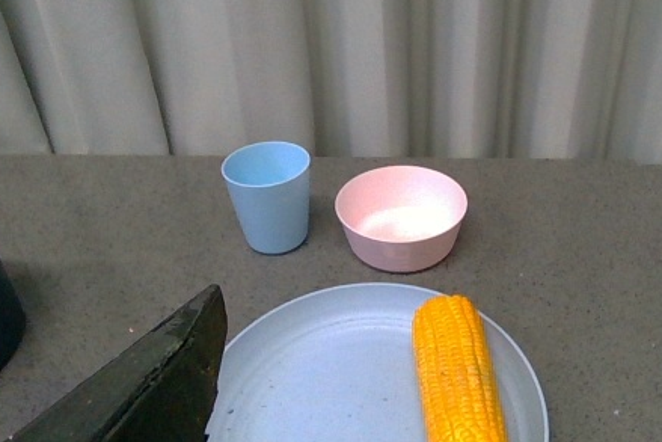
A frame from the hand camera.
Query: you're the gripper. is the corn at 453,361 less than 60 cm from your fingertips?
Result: yes
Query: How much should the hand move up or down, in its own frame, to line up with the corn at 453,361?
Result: down: 22.2 cm
